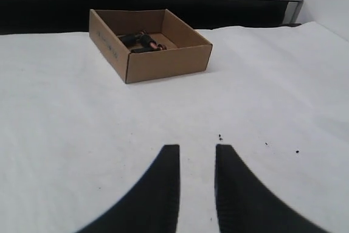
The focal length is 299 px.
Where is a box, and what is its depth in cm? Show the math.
Position in the image: (165, 63)
Edges: (96, 46), (212, 46)
Size in pixels = 212 - 96 = 116 px
Actual size ≈ 18.5 cm
Depth = focal length * actual size / size in pixels = 299 * 18.5 / 116 = 47.7 cm
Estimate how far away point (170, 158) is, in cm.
10.1
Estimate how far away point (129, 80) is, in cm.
41.7
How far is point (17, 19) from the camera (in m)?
0.509
